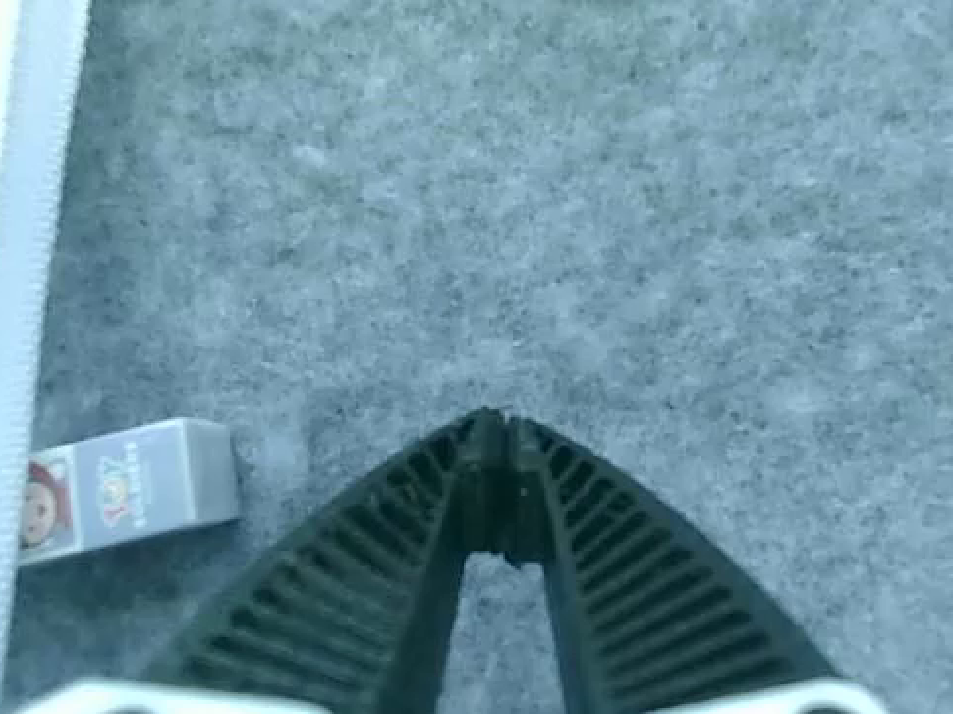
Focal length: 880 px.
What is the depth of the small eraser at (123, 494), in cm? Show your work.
Real size ~ 1.6 cm
Edge pixels: (110, 434), (134, 540)
Apparent size = sqrt((134 - 110)**2 + (540 - 434)**2) = 109 px
Depth = focal length * real size / apparent size = 880 * 1.6 / 109 = 12.9 cm
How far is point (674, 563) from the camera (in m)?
0.10
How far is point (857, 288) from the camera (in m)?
0.14
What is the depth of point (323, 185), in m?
0.15
